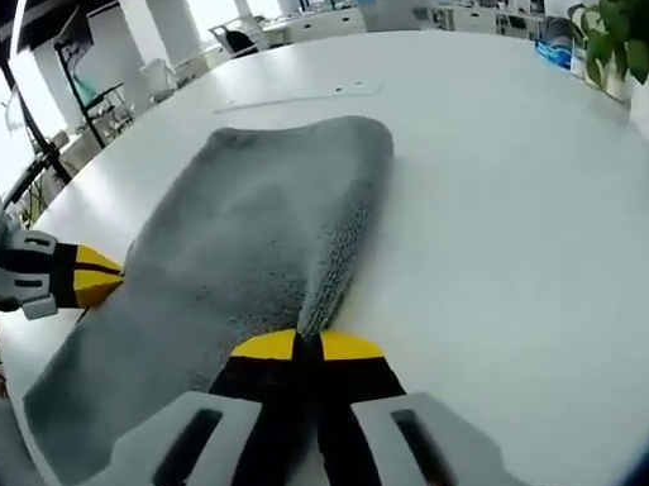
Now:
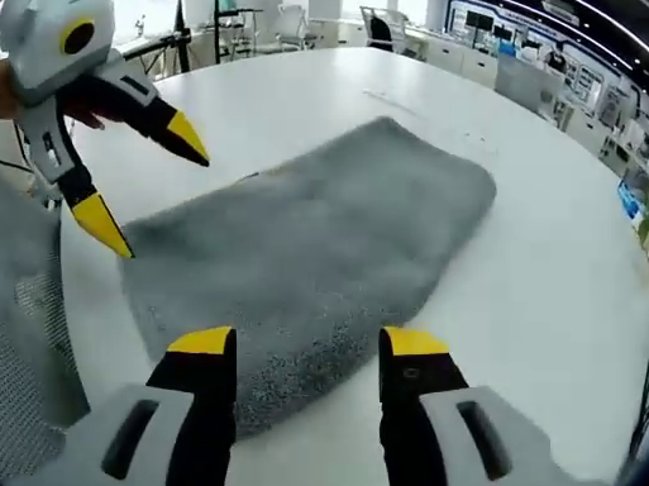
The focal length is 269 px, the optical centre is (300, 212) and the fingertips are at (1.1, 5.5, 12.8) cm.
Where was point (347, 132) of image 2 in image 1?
[181, 172]
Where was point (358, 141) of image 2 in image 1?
[199, 174]
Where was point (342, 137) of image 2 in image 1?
[177, 181]
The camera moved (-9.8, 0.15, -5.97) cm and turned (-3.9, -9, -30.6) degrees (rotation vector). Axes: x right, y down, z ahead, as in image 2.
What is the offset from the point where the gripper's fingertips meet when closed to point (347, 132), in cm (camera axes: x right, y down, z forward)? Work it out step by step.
Match in image 1: (181, 172)
Lens distortion: too large to triangulate
Estimated depth: about 32.3 cm
Right of the camera: about 5.8 cm
Down from the camera: about -10.1 cm
Offset = (right, down, depth) - fingertips = (5.8, -10.1, 32.3) - (1.1, 5.5, 12.8) = (4.7, -15.6, 19.5) cm
Is that point where the fingertips would close? no
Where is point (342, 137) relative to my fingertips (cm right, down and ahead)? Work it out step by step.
Match in image 1: (177, 181)
Lens distortion: too large to triangulate
Estimated depth: about 31.3 cm
Right of the camera: about 5.0 cm
Down from the camera: about -9.1 cm
Offset = (right, down, depth) - fingertips = (5.0, -9.1, 31.3) - (1.1, 5.5, 12.8) = (3.9, -14.6, 18.5) cm
Is that point where the fingertips would close? no
